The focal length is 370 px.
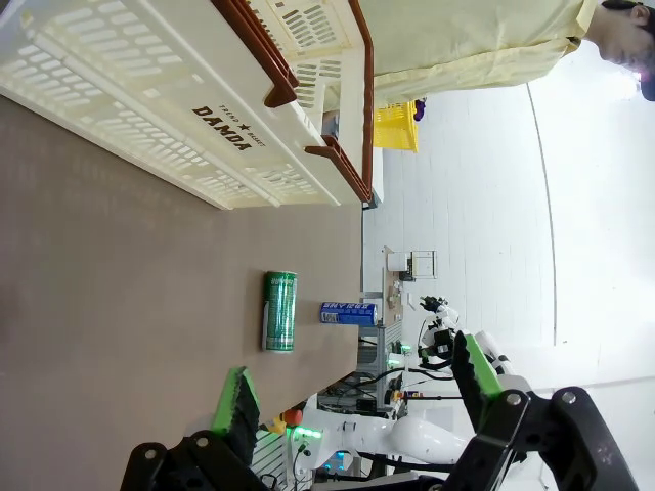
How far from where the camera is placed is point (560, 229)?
3.698 m

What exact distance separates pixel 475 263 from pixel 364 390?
2291 millimetres

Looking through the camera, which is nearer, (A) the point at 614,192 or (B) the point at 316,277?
(B) the point at 316,277

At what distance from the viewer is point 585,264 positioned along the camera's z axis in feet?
11.570

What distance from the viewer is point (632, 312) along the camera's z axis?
125.85 inches

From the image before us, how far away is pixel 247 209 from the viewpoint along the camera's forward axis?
1.815ft

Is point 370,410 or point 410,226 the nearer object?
point 370,410

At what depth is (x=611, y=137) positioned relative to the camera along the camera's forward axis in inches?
135.85

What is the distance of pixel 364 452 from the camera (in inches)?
38.15

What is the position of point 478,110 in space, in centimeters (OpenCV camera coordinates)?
(191.6, -180.0, 423.1)

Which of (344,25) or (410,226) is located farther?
(410,226)

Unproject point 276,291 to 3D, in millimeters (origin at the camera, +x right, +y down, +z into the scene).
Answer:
(-82, 62, 584)

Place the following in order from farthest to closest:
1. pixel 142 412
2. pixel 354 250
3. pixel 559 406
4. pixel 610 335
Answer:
pixel 610 335
pixel 354 250
pixel 142 412
pixel 559 406

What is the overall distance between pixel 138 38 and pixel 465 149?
4.643m

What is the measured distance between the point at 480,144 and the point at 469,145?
145mm

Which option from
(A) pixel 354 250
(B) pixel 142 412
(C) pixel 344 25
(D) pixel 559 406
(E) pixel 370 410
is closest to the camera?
(D) pixel 559 406

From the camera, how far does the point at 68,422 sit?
0.792ft

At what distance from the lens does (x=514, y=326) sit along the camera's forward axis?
3837 millimetres

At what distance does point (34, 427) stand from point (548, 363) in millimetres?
4523

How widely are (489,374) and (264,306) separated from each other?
20.70 inches

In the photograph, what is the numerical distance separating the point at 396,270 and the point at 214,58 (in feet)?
8.657

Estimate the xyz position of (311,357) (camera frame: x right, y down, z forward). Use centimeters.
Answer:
(-3.7, 23.5, 80.4)

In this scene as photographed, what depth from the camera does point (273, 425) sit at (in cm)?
82.1
